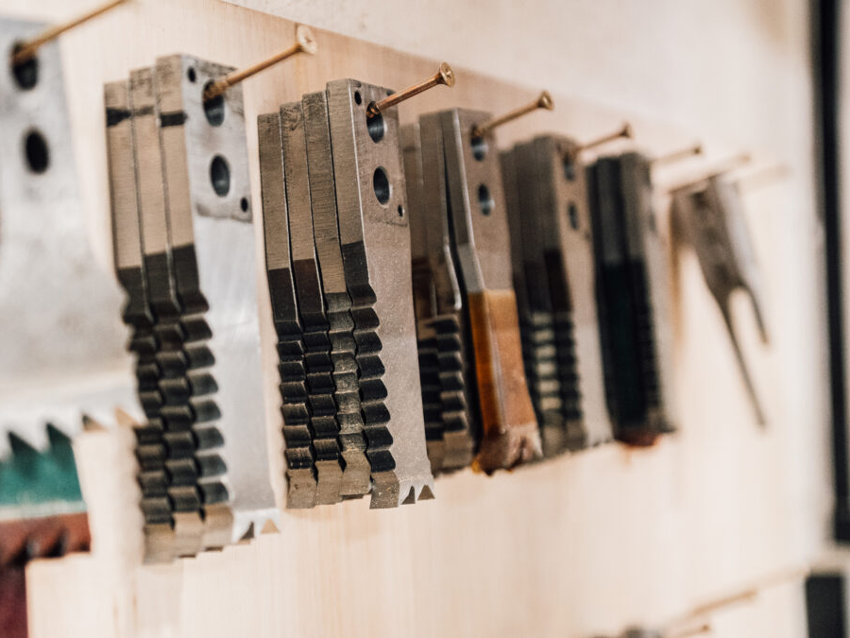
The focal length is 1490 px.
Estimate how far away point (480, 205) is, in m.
0.492
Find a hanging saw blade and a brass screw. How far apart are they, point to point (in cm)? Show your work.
Hanging saw blade: pixel (220, 287), depth ≈ 40.3 cm
Brass screw: pixel (251, 71), depth ≈ 40.5 cm
Gap in the image plane ≈ 5.9 cm
Depth gap = 40.5 - 40.3 = 0.2 cm
Straight-line distance = sqrt(gap in the image plane^2 + depth gap^2) = sqrt(5.9^2 + 0.2^2) = 5.9 cm
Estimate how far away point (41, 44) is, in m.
0.361
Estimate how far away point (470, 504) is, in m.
0.546
